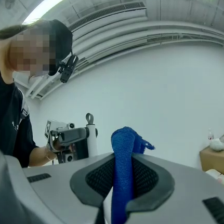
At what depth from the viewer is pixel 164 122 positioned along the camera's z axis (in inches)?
30.76

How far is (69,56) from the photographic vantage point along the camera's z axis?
120.6 cm

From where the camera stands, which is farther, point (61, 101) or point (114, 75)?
point (61, 101)

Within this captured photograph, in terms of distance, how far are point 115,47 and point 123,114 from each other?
1.30 metres

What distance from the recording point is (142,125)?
0.88 meters

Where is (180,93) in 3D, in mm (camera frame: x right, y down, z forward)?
(905, -265, 796)

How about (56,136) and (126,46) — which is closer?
(56,136)

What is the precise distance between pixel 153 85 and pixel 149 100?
0.24 metres

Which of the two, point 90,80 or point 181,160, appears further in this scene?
point 90,80

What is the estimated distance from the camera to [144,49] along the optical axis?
1261 millimetres

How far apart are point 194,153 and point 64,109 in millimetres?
2180

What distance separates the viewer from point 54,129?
211 millimetres

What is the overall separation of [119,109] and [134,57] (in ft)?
3.49

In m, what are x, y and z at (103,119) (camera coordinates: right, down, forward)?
(-0.117, 0.108, 1.098)

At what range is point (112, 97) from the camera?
1.15 metres

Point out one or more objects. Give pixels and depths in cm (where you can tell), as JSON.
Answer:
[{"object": "cloth", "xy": [124, 145]}, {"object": "handle", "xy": [91, 140], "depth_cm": 18.2}]

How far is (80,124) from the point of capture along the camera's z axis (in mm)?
1224

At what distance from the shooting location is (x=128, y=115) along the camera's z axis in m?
0.98
